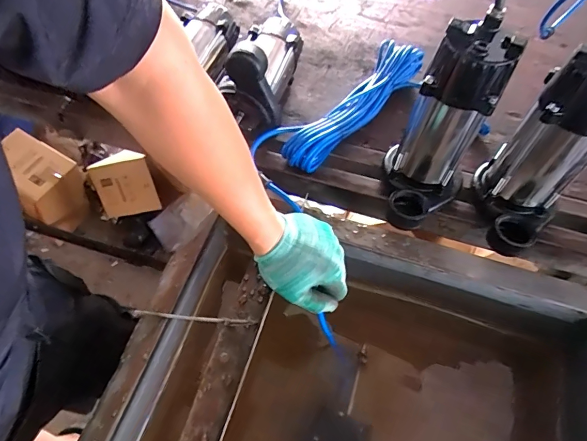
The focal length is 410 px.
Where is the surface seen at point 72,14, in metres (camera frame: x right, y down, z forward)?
(-0.124, -0.114, 0.235)

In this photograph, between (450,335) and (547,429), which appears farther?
(450,335)

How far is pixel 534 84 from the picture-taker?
36.16 inches

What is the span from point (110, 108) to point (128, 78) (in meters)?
0.04

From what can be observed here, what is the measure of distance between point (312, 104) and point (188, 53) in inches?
19.51

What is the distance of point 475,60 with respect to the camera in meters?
0.47

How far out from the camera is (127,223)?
143.4 cm

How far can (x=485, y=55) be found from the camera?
467 millimetres

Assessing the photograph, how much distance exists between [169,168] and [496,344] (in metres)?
0.58

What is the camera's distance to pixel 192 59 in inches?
12.01

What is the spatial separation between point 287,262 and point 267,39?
16.50 inches

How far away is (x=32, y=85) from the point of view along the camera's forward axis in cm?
69.4

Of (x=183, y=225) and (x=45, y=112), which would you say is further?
(x=183, y=225)

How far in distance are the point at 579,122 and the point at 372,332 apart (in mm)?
412

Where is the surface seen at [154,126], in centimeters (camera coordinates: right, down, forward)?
(-11.0, -7.2, 32.5)

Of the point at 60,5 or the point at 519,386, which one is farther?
the point at 519,386

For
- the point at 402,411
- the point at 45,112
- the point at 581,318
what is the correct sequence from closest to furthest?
the point at 581,318 → the point at 402,411 → the point at 45,112

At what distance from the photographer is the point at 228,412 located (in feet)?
1.46

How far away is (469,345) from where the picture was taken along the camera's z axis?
68.8 centimetres

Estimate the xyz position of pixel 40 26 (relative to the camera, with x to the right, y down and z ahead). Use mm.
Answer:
(-134, -101, 221)

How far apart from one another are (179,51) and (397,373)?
1.940ft

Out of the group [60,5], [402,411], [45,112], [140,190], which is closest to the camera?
[60,5]

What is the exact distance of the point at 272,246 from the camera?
0.47m
